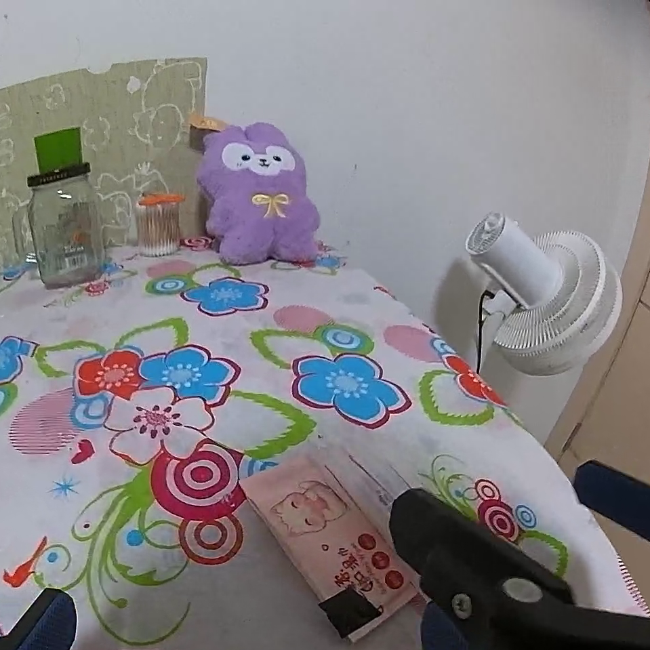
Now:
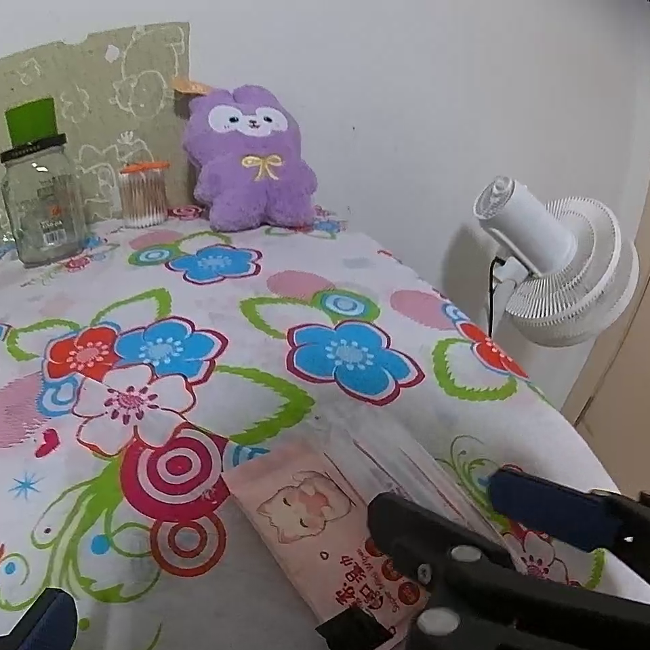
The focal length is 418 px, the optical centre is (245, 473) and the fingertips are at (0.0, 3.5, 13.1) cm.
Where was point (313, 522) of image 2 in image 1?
[316, 521]
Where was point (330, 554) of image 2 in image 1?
[330, 546]
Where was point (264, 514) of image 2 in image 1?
[276, 514]
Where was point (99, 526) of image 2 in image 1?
[134, 523]
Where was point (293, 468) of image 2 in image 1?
[299, 478]
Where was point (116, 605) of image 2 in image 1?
[149, 587]
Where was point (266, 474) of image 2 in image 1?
[276, 482]
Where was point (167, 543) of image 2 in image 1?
[194, 538]
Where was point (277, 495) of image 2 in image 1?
[286, 500]
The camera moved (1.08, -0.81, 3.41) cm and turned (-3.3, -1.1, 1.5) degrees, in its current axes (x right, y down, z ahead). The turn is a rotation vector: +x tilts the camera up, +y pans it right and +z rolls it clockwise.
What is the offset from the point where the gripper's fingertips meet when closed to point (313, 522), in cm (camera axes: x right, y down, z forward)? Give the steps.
Same point in image 1: (316, 521)
Lens distortion: small
With the camera's turn undone = (316, 521) rotated by (3.3, 1.1, -1.5) degrees = (325, 495)
Parallax in y = 495 - 522 = -27 px
Pixels from centre = 495 - 473 = 22 px
Depth = (focal length · move down - pixels from centre · move ahead) / parallax = (418 · (-0.81) - 22 · 3.41) / (-27) = (-338.58 - 75.02) / (-27) = -413.6 / (-27) = 15.3 cm
Right of the camera = (x - centre x) · depth / focal length = (313 - 245) · 15.3 / 418 = 2.5 cm
Down from the camera = (y - centre y) · depth / focal length = (522 - 473) · 15.3 / 418 = 1.8 cm
Offset = (right, down, depth) - fingertips = (2.5, 1.8, 15.3) - (0.0, 3.5, 13.1) = (2.5, -1.7, 2.2) cm
Between the fingers? no
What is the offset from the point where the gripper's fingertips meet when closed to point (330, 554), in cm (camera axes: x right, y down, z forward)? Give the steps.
Same point in image 1: (330, 546)
Lens distortion: small
With the camera's turn undone = (330, 546) rotated by (3.3, 1.1, -1.5) degrees = (339, 519)
Parallax in y = 519 - 554 = -35 px
Pixels from centre = 519 - 473 = 46 px
Depth = (focal length · move down - pixels from centre · move ahead) / parallax = (418 · (-0.81) - 46 · 3.41) / (-35) = (-338.58 - 156.86) / (-35) = -495.44 / (-35) = 14.2 cm
Right of the camera = (x - centre x) · depth / focal length = (330 - 245) · 14.2 / 418 = 2.9 cm
Down from the camera = (y - centre y) · depth / focal length = (554 - 473) · 14.2 / 418 = 2.8 cm
Offset = (right, down, depth) - fingertips = (2.9, 2.8, 14.2) - (0.0, 3.5, 13.1) = (2.9, -0.7, 1.1) cm
Between the fingers? maybe
